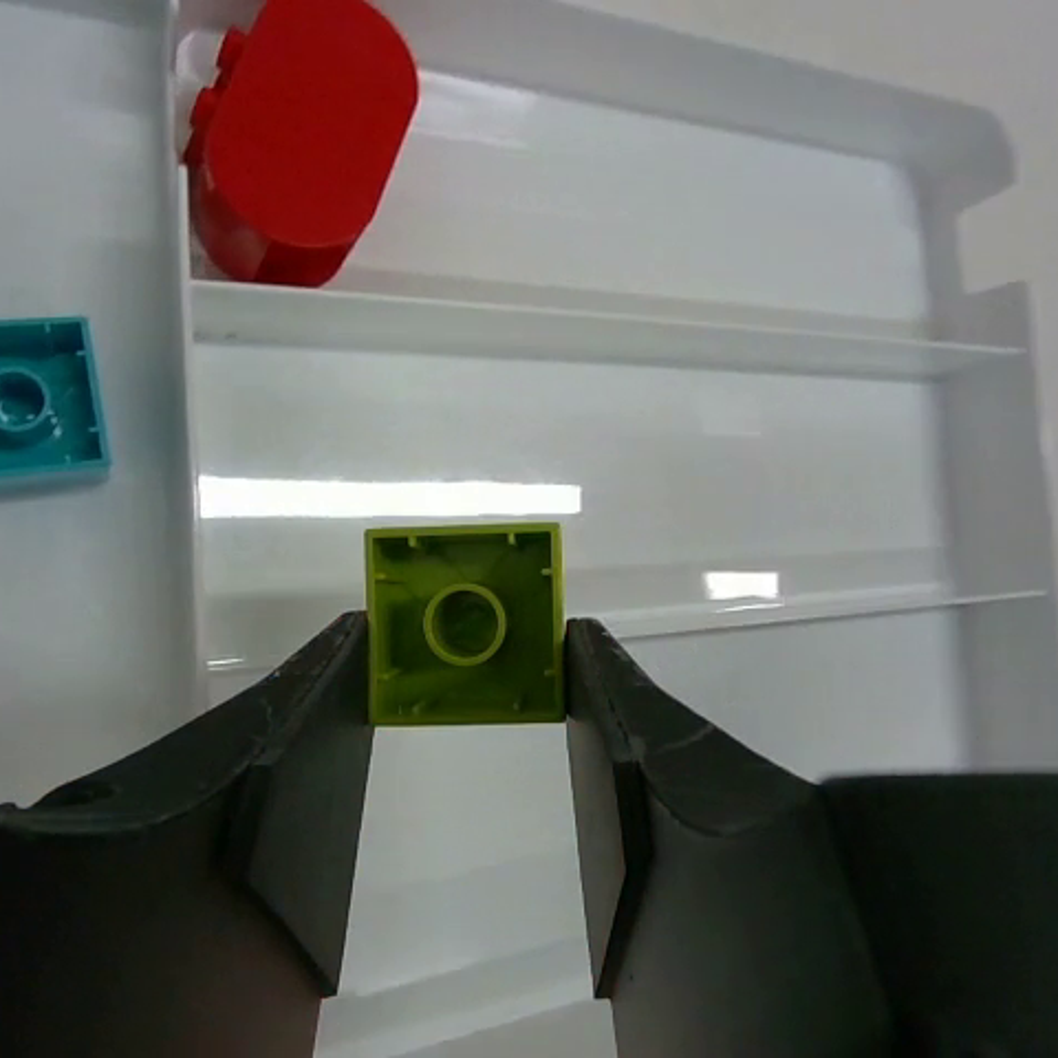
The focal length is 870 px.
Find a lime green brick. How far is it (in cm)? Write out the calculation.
Location: (461, 596)
Endpoints: (463, 524), (467, 720)
Apparent span = sqrt((467 - 463)^2 + (720 - 524)^2) = 196 px
Actual span ≈ 3.1 cm
Depth = focal length * actual span / apparent span = 870 * 3.1 / 196 = 13.8 cm
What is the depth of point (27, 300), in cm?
19.2
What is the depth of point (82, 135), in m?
0.199
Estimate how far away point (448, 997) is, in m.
0.219
